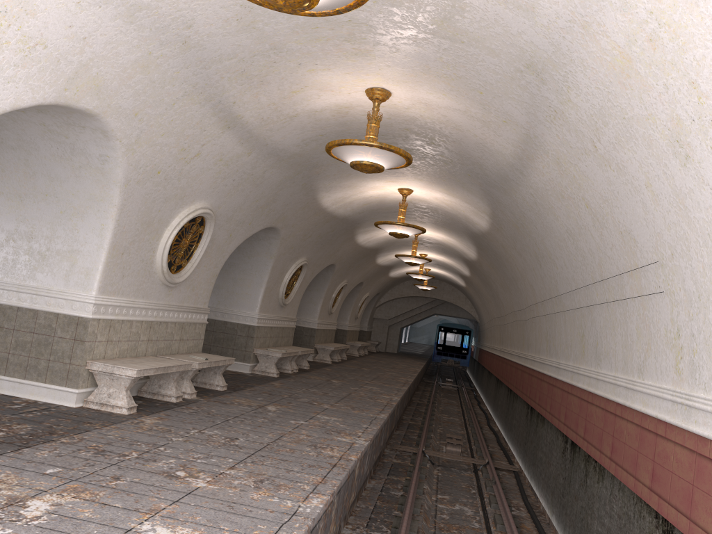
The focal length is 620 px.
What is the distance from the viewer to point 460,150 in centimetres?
834

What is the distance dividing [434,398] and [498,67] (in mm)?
17961

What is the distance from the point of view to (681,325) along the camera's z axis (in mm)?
4518

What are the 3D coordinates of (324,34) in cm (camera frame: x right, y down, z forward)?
(-30, -218, 578)

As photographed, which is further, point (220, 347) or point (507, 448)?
point (507, 448)

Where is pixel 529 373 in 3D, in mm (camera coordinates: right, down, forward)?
(3474, 2123, 12346)

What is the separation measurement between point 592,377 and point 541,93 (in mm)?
3533

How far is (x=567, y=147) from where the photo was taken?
18.6 ft

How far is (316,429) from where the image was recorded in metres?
7.53

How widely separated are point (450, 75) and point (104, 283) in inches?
173

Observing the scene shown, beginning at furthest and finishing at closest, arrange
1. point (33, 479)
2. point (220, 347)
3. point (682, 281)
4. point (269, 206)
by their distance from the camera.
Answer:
point (220, 347) → point (269, 206) → point (682, 281) → point (33, 479)

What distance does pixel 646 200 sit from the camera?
15.4 feet

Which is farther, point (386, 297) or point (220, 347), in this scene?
point (386, 297)

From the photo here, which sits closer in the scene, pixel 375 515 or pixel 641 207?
pixel 641 207

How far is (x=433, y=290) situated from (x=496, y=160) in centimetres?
2313

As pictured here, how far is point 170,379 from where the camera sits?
7990 mm

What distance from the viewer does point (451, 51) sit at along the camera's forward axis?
5572 mm

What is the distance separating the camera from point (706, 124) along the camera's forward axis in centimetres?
344

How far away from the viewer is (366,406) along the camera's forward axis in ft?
33.7

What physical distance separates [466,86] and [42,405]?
551 cm

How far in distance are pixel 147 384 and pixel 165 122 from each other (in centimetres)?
353

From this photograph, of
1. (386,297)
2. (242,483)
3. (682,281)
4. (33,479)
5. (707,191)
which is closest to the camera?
(707,191)

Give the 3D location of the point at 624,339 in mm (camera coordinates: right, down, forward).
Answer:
(2596, 702, 5956)
